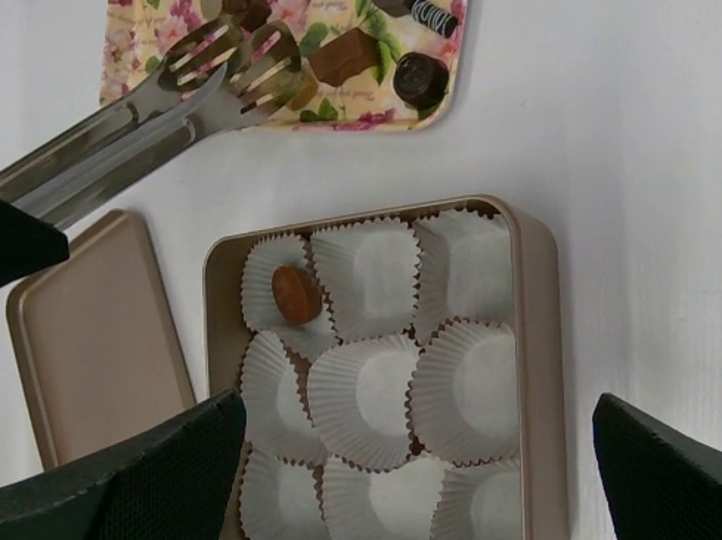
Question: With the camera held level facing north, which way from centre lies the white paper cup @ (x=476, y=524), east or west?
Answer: east

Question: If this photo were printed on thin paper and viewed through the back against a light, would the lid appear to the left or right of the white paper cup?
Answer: right

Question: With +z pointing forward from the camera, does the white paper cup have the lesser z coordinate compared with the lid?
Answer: yes

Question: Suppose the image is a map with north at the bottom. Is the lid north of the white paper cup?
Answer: no

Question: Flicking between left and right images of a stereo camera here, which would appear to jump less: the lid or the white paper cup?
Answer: the lid

